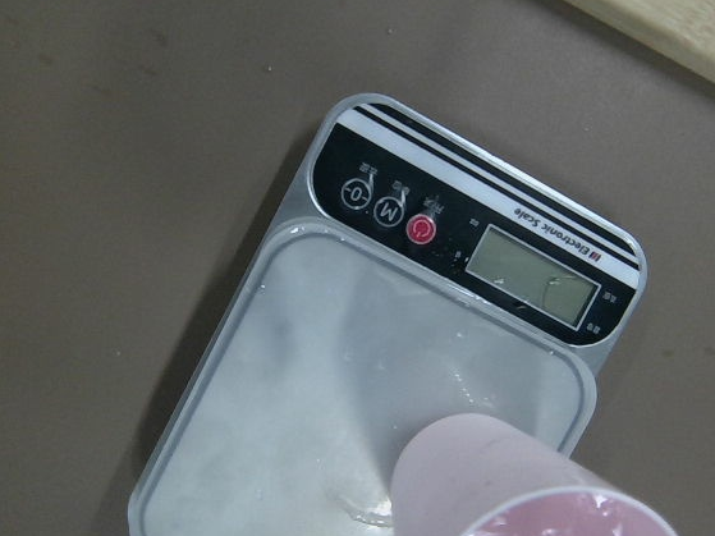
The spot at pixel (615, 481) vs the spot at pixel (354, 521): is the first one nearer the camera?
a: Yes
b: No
b
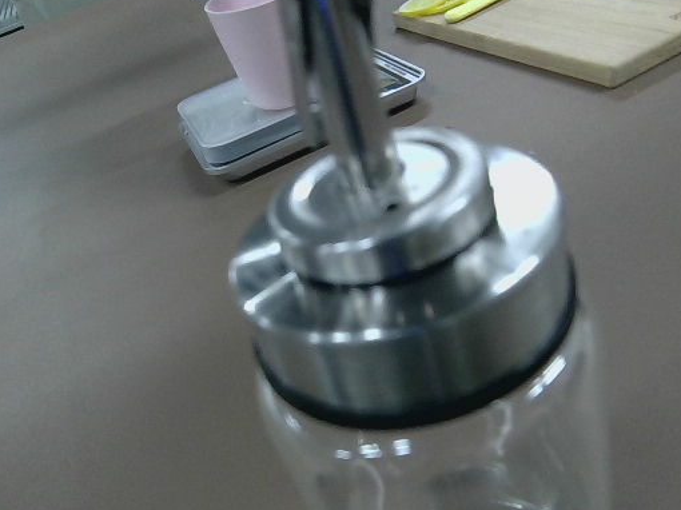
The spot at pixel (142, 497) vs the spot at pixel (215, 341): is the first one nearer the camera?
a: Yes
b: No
a
